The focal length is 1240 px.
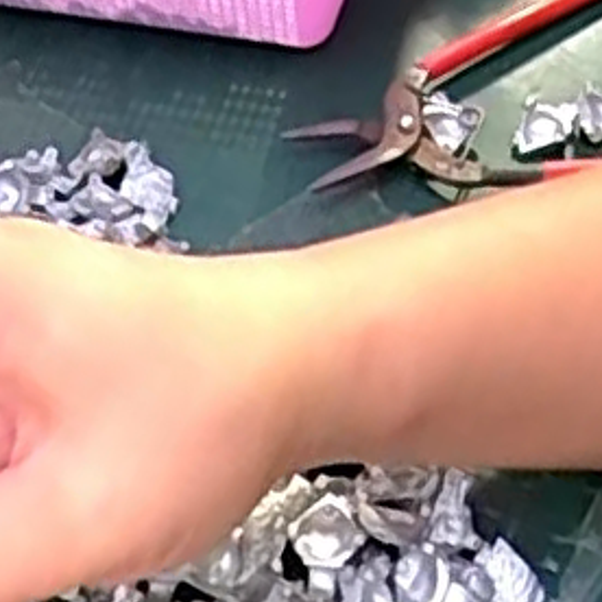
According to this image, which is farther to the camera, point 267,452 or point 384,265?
point 384,265

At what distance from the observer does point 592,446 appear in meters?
0.282

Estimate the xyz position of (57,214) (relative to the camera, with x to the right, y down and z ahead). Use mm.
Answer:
(-73, -26, 374)

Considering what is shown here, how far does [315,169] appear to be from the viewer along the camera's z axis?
0.384 m

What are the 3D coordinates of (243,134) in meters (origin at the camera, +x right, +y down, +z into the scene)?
(-0.019, -0.054, 0.399)

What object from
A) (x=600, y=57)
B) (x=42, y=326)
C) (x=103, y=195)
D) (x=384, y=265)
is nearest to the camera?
(x=42, y=326)

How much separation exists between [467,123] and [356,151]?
0.037 meters

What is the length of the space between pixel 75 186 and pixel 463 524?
157 mm

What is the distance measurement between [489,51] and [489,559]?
0.609 ft

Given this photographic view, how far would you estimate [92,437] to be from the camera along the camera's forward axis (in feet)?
0.688

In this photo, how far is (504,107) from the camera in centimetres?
40.7

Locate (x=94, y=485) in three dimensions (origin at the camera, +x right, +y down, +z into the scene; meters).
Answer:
(-0.034, 0.030, 0.209)

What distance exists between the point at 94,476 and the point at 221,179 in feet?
0.627

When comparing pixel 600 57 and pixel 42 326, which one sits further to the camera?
pixel 600 57

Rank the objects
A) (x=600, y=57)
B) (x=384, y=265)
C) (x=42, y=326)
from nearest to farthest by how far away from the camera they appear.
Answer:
(x=42, y=326)
(x=384, y=265)
(x=600, y=57)

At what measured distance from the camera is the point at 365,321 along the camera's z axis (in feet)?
0.791

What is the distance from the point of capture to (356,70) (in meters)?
0.420

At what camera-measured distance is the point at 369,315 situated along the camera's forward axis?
24.3 cm

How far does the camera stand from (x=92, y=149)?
0.387m

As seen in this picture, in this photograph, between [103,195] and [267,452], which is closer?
[267,452]

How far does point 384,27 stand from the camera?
17.06 inches

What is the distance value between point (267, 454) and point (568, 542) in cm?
11.8
